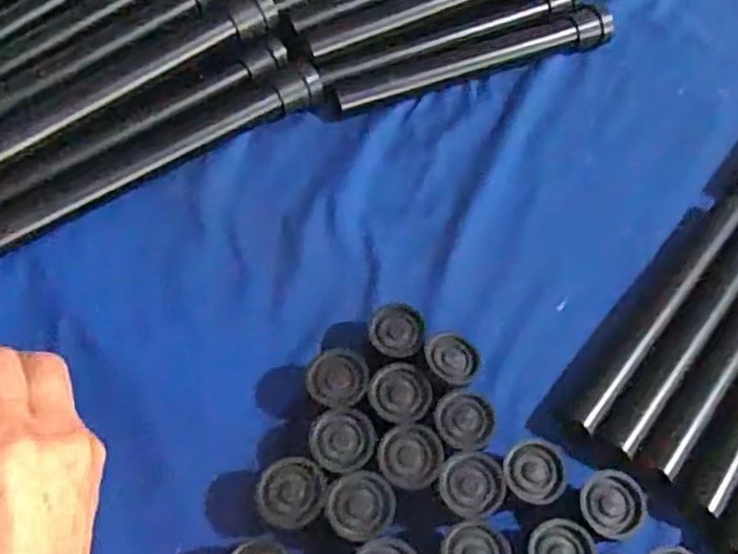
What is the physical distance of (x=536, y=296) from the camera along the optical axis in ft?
1.53

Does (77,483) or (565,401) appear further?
(565,401)

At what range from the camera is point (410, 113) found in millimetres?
537

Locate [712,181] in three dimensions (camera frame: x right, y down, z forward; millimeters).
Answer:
(261, -73, 510)

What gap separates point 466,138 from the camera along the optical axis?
53.3 cm

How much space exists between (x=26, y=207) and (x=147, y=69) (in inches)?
4.75

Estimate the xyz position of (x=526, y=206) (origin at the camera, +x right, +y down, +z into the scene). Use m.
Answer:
(0.119, -0.052, 0.509)

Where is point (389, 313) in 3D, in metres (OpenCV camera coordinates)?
(0.014, 0.022, 0.426)

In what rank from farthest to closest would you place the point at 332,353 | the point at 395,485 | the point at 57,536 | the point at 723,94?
the point at 723,94
the point at 332,353
the point at 395,485
the point at 57,536

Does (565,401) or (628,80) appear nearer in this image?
(565,401)

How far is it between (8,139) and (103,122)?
0.06m

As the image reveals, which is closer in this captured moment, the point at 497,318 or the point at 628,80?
the point at 497,318

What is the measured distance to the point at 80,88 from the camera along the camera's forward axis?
0.48 m

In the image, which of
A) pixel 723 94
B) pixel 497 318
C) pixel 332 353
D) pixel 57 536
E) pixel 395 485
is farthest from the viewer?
pixel 723 94

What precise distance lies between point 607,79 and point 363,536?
1.380 ft

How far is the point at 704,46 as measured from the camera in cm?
60.3

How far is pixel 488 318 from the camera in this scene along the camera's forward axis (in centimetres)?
45.4

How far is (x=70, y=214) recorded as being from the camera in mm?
475

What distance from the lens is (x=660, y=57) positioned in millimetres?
593

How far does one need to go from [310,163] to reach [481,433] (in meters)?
0.24

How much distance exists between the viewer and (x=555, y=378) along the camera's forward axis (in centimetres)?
42.9

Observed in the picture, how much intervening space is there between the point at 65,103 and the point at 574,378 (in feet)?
1.22

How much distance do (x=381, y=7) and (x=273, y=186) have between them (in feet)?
0.56
